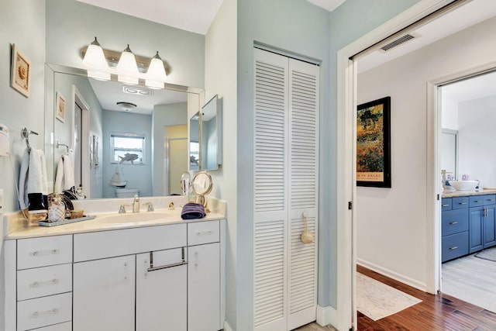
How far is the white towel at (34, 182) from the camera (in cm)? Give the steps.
Edge pixels: (27, 147), (26, 208)
True span ≈ 36.2 cm
Span in pixels = √((27 - 26)² + (208 - 147)²) = 61 px
Focal length ≈ 230 px
Distance from the camera = focal length · true span / span in pixels = 230 · 36.2 / 61 = 136.5 cm
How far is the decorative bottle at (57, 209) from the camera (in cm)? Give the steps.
Edge pixels: (57, 193), (56, 222)
True span ≈ 18.5 cm
Span in pixels = √((57 - 56)² + (222 - 193)²) = 29 px
Distance from the camera = focal length · true span / span in pixels = 230 · 18.5 / 29 = 146.7 cm
